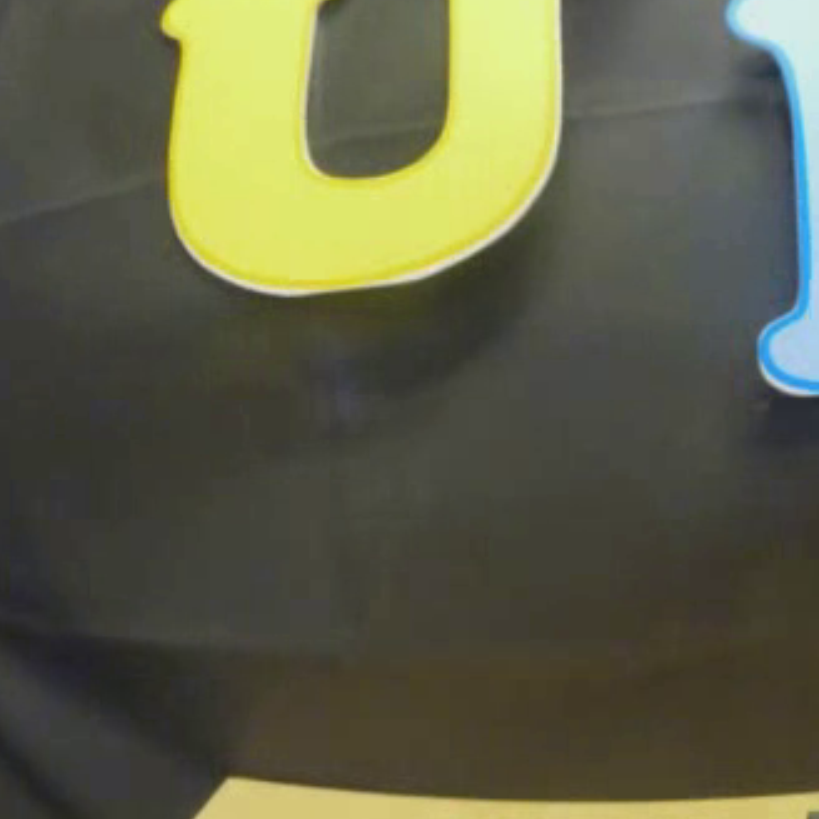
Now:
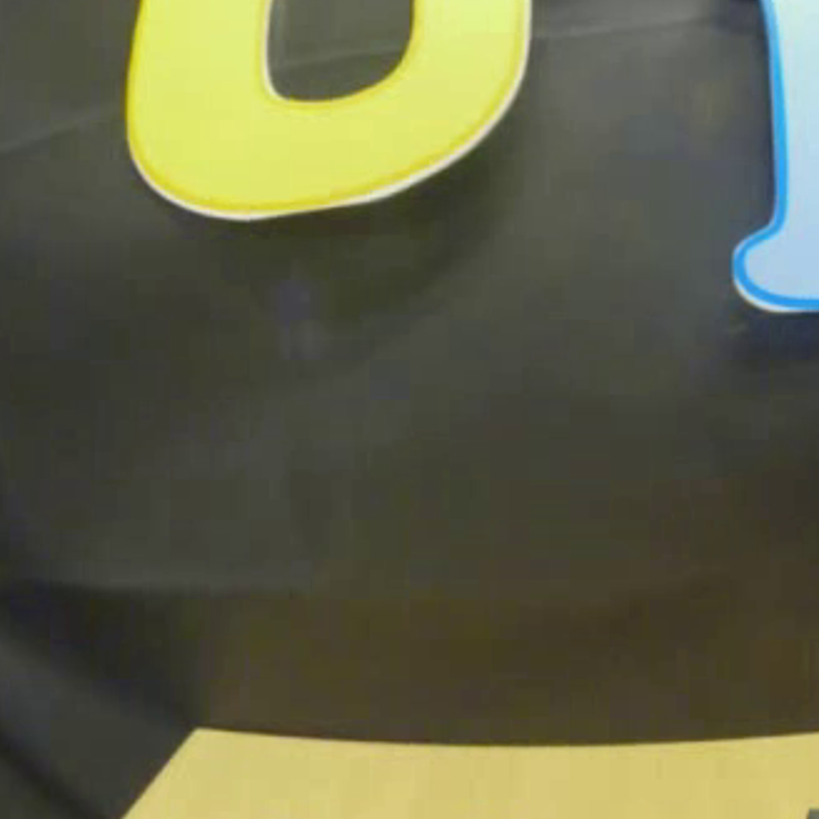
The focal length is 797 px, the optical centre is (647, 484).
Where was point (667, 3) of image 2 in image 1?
[693, 81]
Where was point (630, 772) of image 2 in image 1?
out of view
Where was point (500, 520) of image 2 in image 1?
[533, 587]
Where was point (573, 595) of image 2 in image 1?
[602, 659]
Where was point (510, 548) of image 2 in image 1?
[542, 613]
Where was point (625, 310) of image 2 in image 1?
[654, 388]
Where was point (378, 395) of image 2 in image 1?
[416, 466]
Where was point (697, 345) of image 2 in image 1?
[724, 422]
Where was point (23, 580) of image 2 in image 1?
[62, 628]
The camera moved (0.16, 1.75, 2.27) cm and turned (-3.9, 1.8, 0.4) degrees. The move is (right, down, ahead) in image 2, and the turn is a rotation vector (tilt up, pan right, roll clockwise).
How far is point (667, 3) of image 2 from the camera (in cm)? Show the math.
Same point in image 1: (693, 81)
Lens distortion: too large to triangulate
Depth ≈ 43.6 cm
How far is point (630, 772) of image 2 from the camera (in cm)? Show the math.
Same point in image 1: out of view, so can't triangulate
Depth ≈ 56.0 cm
